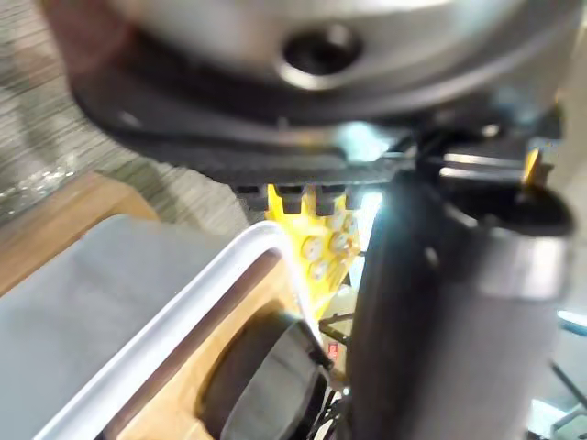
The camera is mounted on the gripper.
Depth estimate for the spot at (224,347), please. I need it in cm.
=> about 30.1 centimeters
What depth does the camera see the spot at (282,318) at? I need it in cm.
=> about 33.8 centimeters
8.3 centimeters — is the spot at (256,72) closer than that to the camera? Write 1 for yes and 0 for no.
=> 1
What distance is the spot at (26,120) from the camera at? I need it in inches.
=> about 19.2 inches
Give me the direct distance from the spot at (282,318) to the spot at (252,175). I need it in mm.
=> about 300 millimeters
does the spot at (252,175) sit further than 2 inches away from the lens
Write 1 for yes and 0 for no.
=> 1
